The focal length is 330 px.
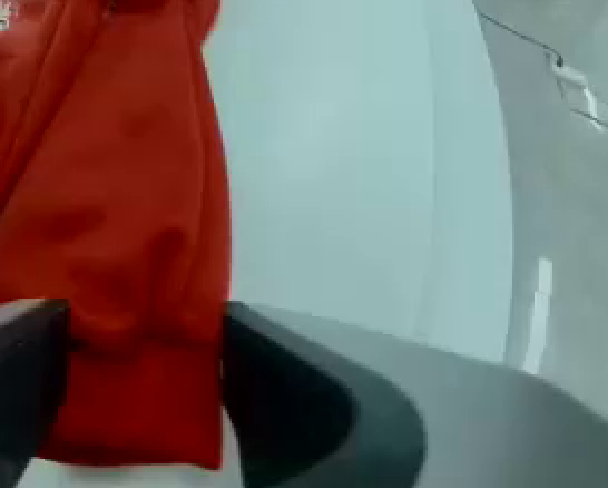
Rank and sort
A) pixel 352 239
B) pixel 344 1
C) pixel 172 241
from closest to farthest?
pixel 172 241, pixel 352 239, pixel 344 1

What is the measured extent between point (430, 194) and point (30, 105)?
8.08 inches

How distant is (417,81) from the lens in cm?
18.8

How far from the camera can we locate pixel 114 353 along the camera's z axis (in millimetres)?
108

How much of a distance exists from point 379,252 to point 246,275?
54mm

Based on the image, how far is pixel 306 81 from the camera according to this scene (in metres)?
0.18

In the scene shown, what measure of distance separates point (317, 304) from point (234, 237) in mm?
42

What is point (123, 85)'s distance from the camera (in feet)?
0.48

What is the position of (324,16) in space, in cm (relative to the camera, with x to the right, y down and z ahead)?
(2.5, -14.7, 20.6)

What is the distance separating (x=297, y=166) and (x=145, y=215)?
73 millimetres

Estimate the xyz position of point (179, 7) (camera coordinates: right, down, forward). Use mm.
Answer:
(-68, -149, 171)

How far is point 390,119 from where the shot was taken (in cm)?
17.5

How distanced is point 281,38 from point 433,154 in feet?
0.37

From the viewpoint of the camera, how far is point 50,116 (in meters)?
0.13

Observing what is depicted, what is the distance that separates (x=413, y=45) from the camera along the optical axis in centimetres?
20.1

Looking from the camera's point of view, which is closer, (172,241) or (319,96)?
(172,241)

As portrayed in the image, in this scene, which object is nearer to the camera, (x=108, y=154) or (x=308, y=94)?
(x=108, y=154)

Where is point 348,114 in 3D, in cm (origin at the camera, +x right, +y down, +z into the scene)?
(2.6, -6.3, 17.4)

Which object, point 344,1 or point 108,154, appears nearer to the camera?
point 108,154

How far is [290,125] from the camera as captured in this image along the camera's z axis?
0.17 metres

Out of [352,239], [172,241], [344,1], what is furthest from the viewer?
[344,1]

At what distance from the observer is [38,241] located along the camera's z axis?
0.11 metres

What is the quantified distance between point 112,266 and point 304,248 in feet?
0.25
